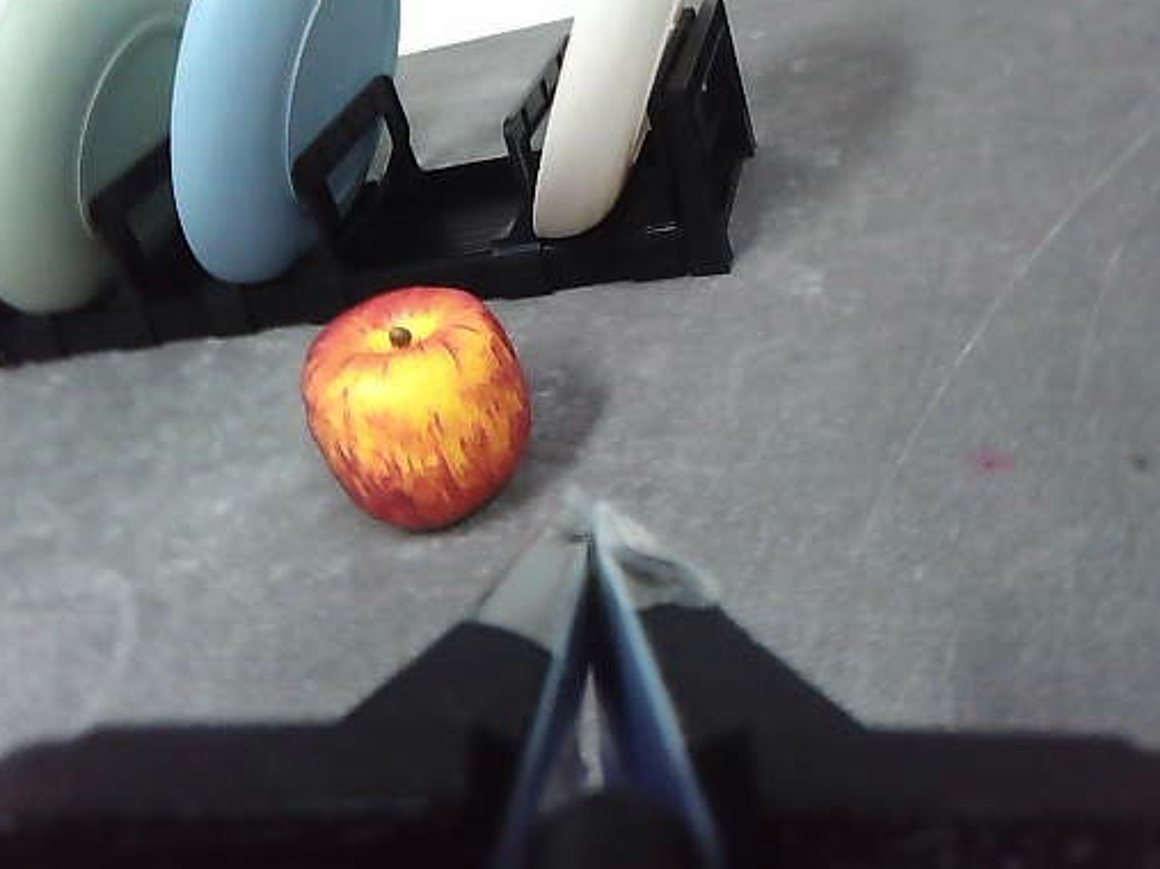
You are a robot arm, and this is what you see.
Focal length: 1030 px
Q1. width check, the apple vs 3 cm: is it wider
Options: No | Yes
A1. Yes

Q2. Distance between the cream plate located at 632,14 and the blue plate located at 277,56 please
Options: 35.8 cm | 14.7 cm | 22.9 cm
A2. 14.7 cm

Q3. Which is further into the scene, the green plate located at 58,101 or the cream plate located at 632,14?
Options: the cream plate | the green plate
A3. the green plate

